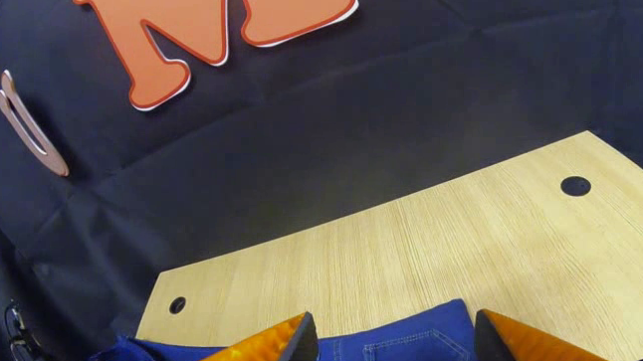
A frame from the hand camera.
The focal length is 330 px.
Query: How far is the surface at column 282, row 257 located from the surface at column 515, row 286? Use centimeters. Answer in JSON.
Result: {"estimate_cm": 41}
Query: Is the surface at column 412, row 62 farther from the camera than the surface at column 477, row 168, or is it the other way around? Answer in JSON.
Result: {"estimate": "surface at column 477, row 168"}
Query: i need the depth for the surface at column 515, row 286
Use centimeters. Answer in JSON.
Result: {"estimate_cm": 32}
Query: Report the depth value at the surface at column 356, row 62. Use centimeters. Answer in JSON.
Result: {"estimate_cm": 40}
Query: Identify the one closer to the camera: the surface at column 282, row 257 or the surface at column 312, row 58. Answer in JSON.
Result: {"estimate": "surface at column 312, row 58"}
Query: I need to know if the surface at column 205, row 13 is closer than 20 centimetres to the camera. Answer in JSON.
Result: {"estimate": false}
Query: Checking: how far is the surface at column 412, row 62 from the surface at column 356, row 62? Use centimeters. Answer in JSON.
Result: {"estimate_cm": 8}
